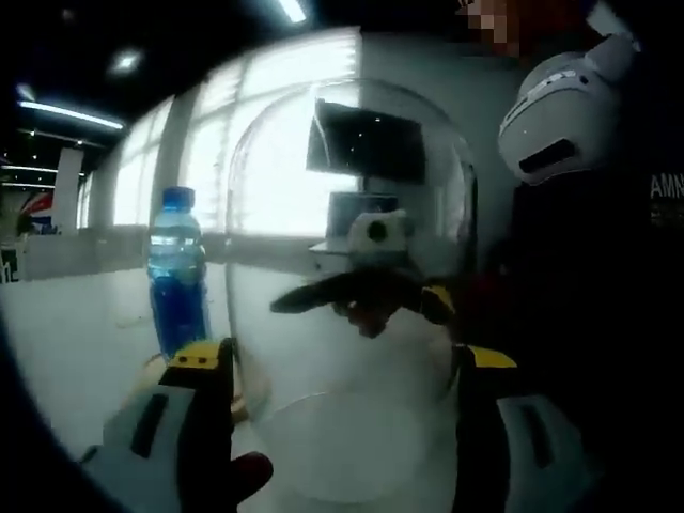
> the depth at pixel 212,322? In m, please. Tell me briefly.
That's 0.38 m.
> Please report the distance between the lens and pixel 206,210. In m, please. Tell me briefly.
Roughly 1.68 m from the viewpoint.
> Seen from the camera, which is farther off, pixel 229,118 or pixel 425,61? Tell me briefly.
pixel 229,118
> Determine whether pixel 184,118 is positioned at a distance of less than 4 m from the camera. (Y/N)
Y
> camera to pixel 491,221 distance pls
In m, please. Tell me briefly.
It's about 1.09 m away.
